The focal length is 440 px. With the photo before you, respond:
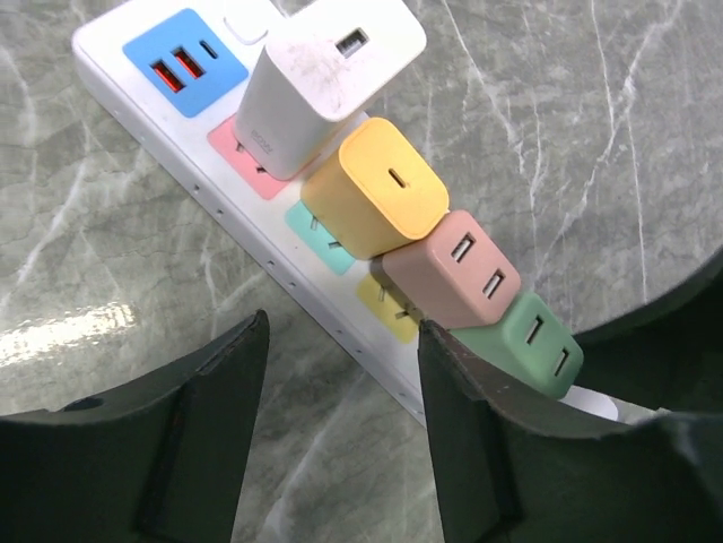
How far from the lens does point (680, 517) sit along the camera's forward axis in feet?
0.110

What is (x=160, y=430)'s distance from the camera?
0.071 meters

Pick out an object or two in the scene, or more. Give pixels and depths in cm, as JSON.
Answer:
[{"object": "white power strip", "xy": [148, 108], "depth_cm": 16.1}, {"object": "blue USB panel", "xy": [183, 62], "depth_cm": 16.9}, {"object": "grey marble table", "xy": [588, 102], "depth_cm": 31.6}]

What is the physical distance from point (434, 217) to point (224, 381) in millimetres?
90

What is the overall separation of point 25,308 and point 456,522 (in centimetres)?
16.5

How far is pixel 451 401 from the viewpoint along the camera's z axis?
98mm

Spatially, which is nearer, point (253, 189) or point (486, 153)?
point (253, 189)

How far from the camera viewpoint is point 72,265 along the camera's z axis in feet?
0.557

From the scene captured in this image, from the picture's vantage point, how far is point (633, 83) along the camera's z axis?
34.3 cm

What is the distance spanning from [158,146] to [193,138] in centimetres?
1.5

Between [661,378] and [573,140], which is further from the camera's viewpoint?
[573,140]

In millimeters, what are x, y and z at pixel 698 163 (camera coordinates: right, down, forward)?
(284, -93, 366)

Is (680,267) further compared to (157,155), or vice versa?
(680,267)

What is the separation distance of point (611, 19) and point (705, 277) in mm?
303

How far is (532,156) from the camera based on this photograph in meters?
0.284

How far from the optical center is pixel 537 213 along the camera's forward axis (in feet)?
0.913

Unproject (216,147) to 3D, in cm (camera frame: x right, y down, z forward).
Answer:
(-5.5, -4.9, 16.9)

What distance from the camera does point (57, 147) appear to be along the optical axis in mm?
173
